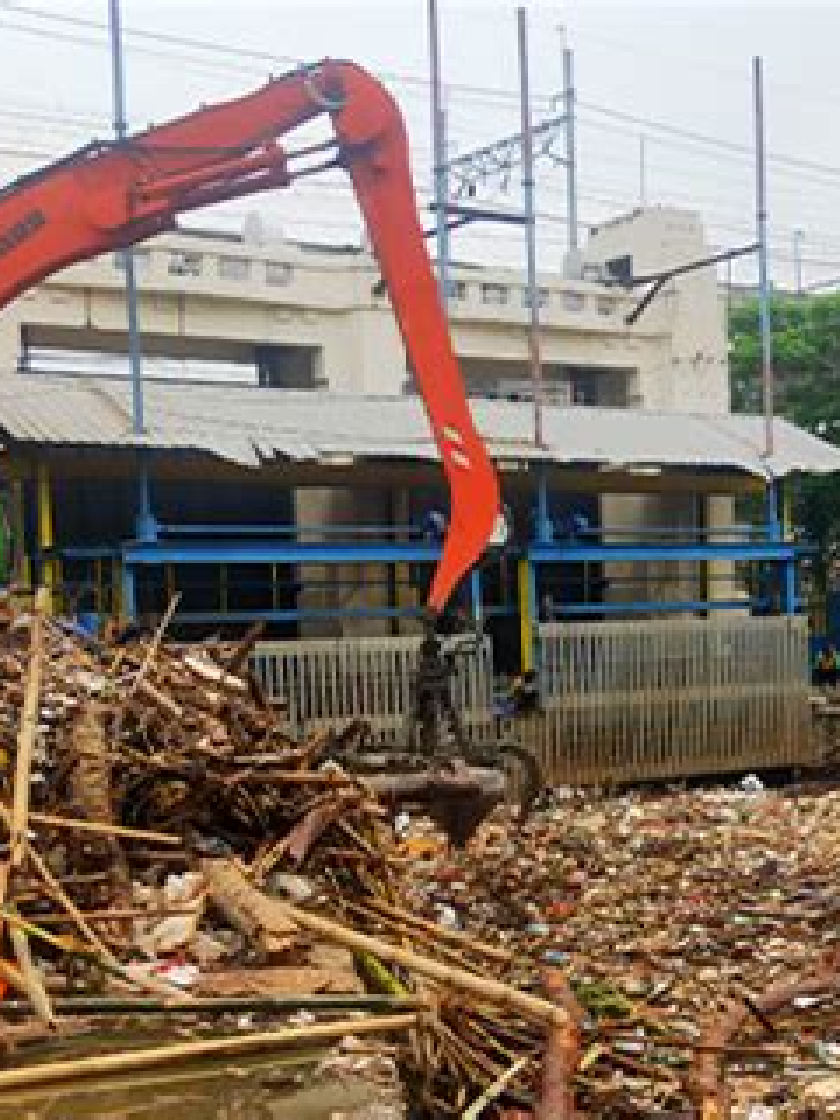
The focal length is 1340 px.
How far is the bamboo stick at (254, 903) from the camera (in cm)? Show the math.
Opposite edges: (200, 859), (292, 950)
Real size ≈ 39.7 cm
Size in the image = √((292 − 200)² + (950 − 859)²) = 129 px
Distance = focal length × real size ÷ size in the image = 1340 × 39.7 ÷ 129 = 412.4 cm
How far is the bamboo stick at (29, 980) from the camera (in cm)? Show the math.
Opposite edges: (11, 925), (48, 1023)
Real size ≈ 27.2 cm
Size in the image = √((48 − 11)² + (1023 − 925)²) = 105 px
Distance = focal length × real size ÷ size in the image = 1340 × 27.2 ÷ 105 = 347.1 cm
